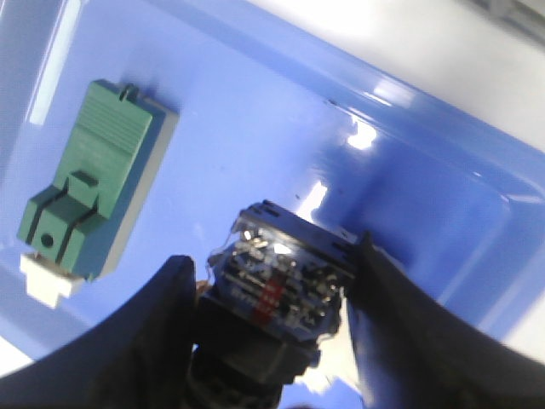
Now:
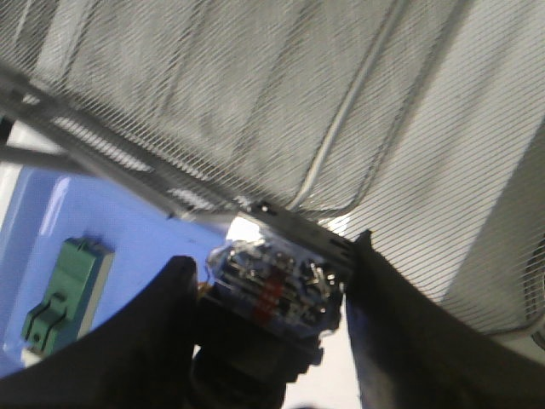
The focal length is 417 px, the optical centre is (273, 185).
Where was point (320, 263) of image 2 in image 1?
moved
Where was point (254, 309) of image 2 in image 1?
moved
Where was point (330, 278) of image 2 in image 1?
moved
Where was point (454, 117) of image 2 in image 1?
out of view
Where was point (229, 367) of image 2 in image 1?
moved
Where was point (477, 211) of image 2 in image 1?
out of view
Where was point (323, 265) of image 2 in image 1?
moved
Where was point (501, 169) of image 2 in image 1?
out of view
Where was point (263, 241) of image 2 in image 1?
moved
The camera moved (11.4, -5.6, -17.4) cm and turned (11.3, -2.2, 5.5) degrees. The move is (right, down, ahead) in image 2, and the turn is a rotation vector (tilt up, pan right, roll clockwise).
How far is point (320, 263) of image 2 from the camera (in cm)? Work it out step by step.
Match in image 1: it moved, so can't triangulate
Depth ≈ 10.7 cm
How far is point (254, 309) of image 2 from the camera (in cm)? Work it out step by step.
Match in image 1: it moved, so can't triangulate
Depth ≈ 10.7 cm
